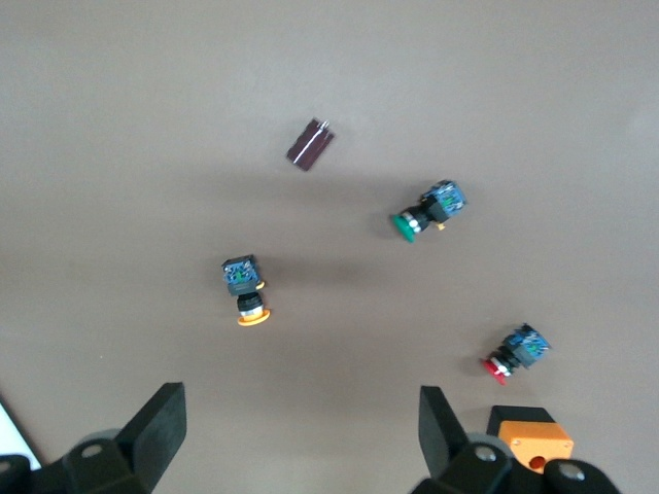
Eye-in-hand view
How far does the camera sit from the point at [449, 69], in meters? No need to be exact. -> 0.43 meters
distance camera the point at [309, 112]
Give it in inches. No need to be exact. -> 17 inches
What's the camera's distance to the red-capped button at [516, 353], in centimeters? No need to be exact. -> 50 centimeters
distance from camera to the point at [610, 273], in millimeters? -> 496 millimeters
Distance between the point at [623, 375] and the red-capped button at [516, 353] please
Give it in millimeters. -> 175 millimeters
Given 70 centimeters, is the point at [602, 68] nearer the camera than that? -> yes
